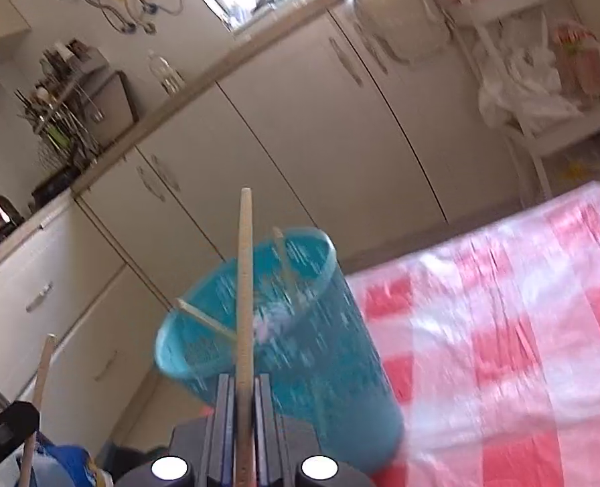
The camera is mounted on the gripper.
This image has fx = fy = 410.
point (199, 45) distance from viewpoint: 1.5 m
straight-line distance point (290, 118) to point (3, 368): 1.1 m
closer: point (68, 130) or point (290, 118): Point (290, 118)
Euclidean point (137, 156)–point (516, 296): 1.2 m
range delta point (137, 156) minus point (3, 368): 0.3 m
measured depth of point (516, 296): 0.3 m
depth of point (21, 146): 1.7 m
